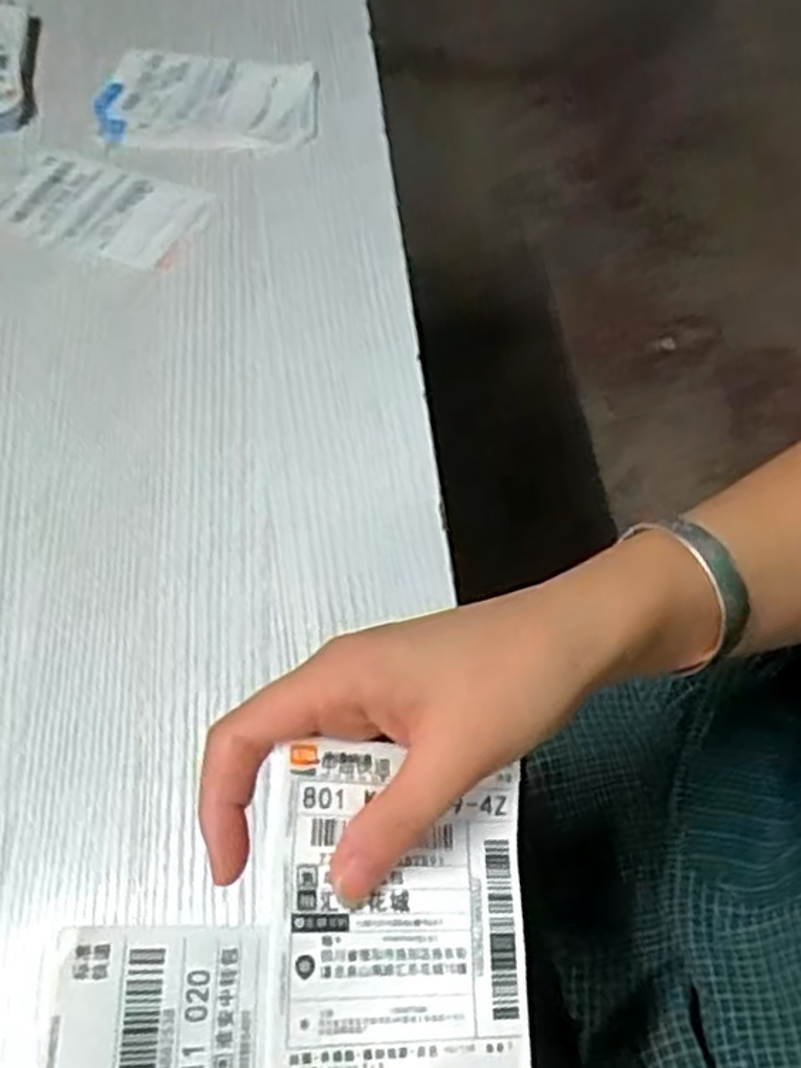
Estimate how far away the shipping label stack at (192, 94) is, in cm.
60.7
